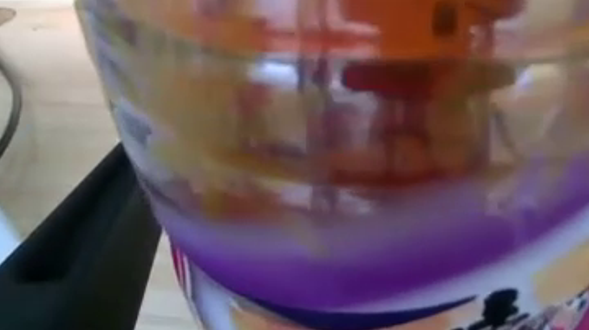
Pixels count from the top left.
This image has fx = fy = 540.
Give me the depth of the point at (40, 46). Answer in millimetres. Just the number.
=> 429
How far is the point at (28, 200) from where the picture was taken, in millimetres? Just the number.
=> 295
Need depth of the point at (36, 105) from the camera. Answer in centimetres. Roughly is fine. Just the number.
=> 36
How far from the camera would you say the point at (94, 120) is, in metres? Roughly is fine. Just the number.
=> 0.34
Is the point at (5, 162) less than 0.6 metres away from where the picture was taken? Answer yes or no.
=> Yes.
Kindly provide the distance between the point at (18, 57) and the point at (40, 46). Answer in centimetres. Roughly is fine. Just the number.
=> 2
